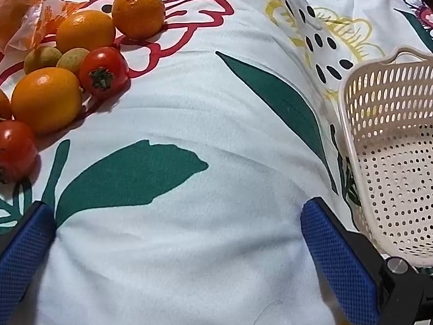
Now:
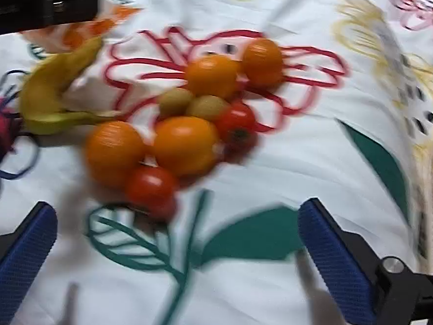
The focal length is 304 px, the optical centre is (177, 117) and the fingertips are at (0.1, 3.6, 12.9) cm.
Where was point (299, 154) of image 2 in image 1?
[170, 90]
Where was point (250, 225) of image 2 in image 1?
[108, 169]
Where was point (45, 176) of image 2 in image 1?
out of view
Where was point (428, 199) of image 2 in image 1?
[351, 141]
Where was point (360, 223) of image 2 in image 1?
[247, 155]
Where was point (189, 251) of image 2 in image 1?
[45, 208]
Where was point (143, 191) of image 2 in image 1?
out of view
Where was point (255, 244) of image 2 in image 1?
[112, 189]
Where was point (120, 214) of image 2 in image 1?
out of view
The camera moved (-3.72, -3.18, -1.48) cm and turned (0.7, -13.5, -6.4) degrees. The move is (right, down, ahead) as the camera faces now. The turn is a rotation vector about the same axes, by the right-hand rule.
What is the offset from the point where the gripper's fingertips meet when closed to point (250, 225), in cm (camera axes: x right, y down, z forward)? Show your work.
Match in image 1: (108, 169)
Lens distortion: too large to triangulate
Depth by eye ≈ 13.6 cm
Right of the camera ≈ 3.5 cm
Down from the camera ≈ 5.2 cm
From the fingertips = (right, down, depth) − fingertips = (3.5, 5.2, 13.6) − (0.1, 3.6, 12.9) = (3.4, 1.6, 0.7) cm
Would the fingertips close on that exact spot? maybe
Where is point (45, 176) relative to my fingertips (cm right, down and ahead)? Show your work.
Match in image 1: out of view, so can't triangulate
Depth by eye ≈ 17.8 cm
Right of the camera ≈ -8.4 cm
Down from the camera ≈ 3.8 cm
From the fingertips = (right, down, depth) − fingertips = (-8.4, 3.8, 17.8) − (0.1, 3.6, 12.9) = (-8.5, 0.2, 4.9) cm
Would the fingertips close on that exact spot? no
